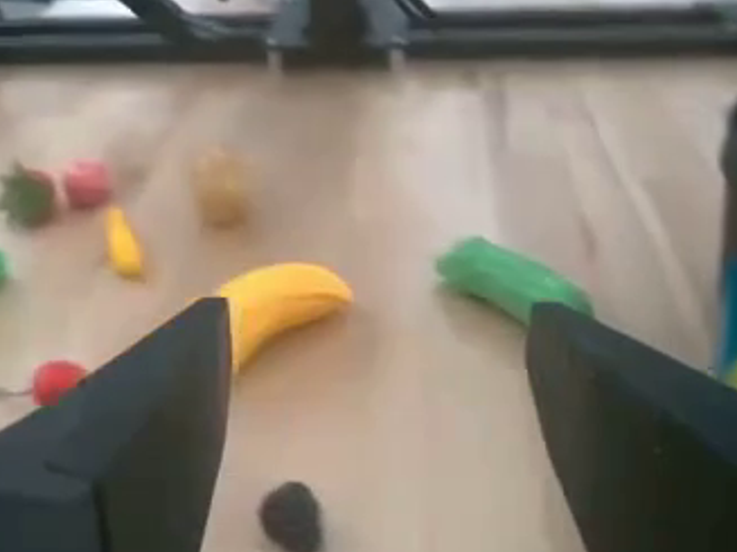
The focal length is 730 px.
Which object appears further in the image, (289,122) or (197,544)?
(289,122)

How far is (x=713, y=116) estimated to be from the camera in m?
0.558

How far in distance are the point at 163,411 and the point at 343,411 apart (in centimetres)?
28.0

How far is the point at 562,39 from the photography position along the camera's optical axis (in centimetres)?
64.0

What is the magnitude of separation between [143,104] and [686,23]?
0.480 meters

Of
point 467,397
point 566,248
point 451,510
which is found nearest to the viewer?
point 451,510

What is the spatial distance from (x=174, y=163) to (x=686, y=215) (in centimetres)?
34.4

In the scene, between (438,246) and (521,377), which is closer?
(521,377)

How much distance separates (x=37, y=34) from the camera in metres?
0.676

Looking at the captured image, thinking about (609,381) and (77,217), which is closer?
(609,381)

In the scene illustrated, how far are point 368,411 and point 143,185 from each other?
25.1cm

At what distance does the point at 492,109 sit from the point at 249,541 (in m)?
0.397

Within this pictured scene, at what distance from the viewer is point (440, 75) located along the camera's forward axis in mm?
626

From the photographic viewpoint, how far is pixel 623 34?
64.0 cm

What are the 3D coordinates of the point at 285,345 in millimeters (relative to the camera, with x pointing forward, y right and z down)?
(379, -44, 36)

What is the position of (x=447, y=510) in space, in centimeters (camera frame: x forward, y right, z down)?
(30.7, 3.1, 9.5)

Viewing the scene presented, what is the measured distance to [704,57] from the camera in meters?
0.641

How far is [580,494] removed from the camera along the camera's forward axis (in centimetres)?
9.5

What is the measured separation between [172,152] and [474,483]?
13.38 inches

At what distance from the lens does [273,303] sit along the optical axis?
1.189ft

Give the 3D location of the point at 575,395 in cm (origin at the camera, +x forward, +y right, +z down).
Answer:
(9.5, 2.6, 1.5)

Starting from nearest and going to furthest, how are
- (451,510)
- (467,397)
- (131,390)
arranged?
(131,390) < (451,510) < (467,397)

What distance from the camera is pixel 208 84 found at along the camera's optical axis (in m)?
0.627
